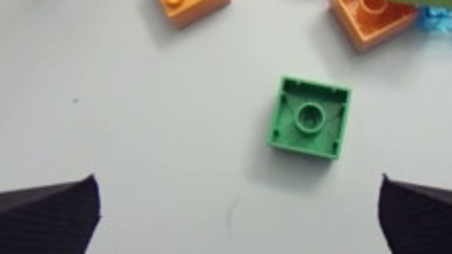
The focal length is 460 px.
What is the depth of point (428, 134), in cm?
20.6
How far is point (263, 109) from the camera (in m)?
0.222
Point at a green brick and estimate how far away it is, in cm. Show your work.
Pixel: (307, 125)
Edge pixels: (275, 111), (344, 125)
Apparent size = sqrt((344 - 275)^2 + (125 - 111)^2) = 70 px
Physical size ≈ 3.3 cm
Depth = focal length * physical size / apparent size = 460 * 3.3 / 70 = 21.7 cm
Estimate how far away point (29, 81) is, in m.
0.246
